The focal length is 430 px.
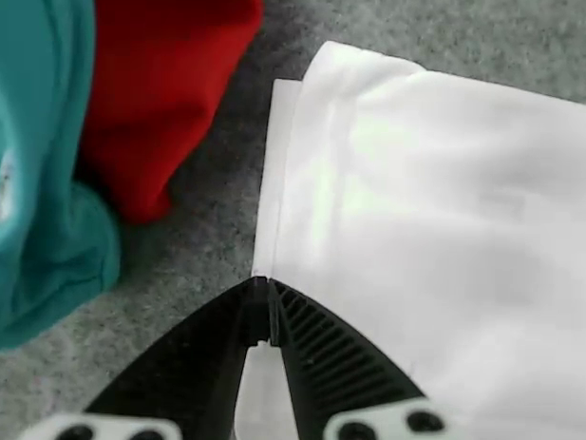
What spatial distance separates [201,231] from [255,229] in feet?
0.064

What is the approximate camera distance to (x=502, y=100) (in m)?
0.154

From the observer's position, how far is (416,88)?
0.153 metres

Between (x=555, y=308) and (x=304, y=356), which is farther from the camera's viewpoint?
(x=555, y=308)

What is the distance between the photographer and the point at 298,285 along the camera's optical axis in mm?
145

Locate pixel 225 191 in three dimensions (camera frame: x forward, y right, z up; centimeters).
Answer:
(15.8, -2.5, 1.0)

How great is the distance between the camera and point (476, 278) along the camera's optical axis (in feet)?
0.476

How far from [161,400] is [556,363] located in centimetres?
12.6

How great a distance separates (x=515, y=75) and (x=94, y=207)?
149 mm

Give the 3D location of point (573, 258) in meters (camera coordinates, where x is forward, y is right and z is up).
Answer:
(0.145, 0.095, -0.013)

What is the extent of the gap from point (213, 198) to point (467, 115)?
96 mm

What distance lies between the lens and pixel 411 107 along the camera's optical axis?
15.1cm

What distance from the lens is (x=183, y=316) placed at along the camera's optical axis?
0.153 meters

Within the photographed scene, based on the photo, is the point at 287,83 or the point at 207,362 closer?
the point at 207,362

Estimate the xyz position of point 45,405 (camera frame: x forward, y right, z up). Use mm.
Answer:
(152, -88, -65)

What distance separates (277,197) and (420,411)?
91 millimetres

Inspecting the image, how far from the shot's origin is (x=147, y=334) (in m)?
0.153

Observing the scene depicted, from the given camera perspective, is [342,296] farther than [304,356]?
Yes

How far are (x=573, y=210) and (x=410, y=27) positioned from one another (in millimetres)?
88

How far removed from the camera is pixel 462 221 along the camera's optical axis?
0.146 meters

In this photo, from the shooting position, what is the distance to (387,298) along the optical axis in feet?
0.475
